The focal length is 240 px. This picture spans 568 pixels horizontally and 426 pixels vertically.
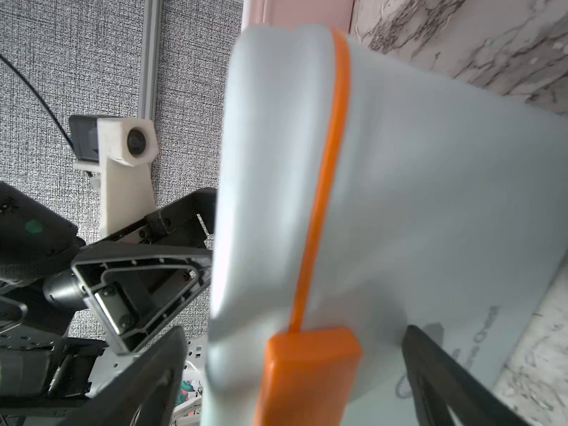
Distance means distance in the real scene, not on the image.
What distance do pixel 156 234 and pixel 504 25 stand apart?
27.9 cm

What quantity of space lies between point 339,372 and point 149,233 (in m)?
0.181

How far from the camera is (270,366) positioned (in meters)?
0.072

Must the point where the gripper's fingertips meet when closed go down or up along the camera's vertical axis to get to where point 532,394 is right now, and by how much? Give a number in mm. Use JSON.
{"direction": "down", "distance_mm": 36}

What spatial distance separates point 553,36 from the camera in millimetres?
114

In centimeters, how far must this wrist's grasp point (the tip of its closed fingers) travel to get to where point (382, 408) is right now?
4.9

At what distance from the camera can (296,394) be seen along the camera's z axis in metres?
0.075

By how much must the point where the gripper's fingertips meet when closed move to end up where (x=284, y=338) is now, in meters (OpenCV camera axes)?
(-0.005, -0.010, -0.018)

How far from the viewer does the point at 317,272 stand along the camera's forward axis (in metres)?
0.074

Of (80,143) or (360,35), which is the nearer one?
(80,143)

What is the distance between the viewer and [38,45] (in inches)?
22.94

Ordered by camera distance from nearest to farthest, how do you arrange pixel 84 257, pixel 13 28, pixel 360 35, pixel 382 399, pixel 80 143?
pixel 382 399 < pixel 84 257 < pixel 80 143 < pixel 360 35 < pixel 13 28

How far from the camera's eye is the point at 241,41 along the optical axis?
6.4 cm

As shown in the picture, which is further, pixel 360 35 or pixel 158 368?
pixel 360 35

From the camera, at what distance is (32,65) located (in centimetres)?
58.6

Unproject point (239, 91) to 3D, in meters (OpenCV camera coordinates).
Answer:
(-0.011, -0.029, 0.062)

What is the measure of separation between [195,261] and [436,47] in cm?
24.0

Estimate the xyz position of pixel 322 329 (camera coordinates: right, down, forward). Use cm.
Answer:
(1.4, 3.7, 8.3)

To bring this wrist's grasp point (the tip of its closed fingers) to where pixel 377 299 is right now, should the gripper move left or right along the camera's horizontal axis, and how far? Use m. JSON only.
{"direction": "right", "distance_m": 0.028}

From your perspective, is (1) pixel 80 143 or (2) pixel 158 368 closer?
(2) pixel 158 368

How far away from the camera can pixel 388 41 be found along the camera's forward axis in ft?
0.847

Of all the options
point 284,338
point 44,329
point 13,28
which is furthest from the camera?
point 13,28

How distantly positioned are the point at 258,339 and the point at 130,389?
0.119 feet

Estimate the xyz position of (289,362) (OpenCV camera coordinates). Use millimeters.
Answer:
(2, 41, 71)

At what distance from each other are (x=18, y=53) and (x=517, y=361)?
3.181 feet

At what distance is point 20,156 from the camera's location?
607mm

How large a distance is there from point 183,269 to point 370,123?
0.132m
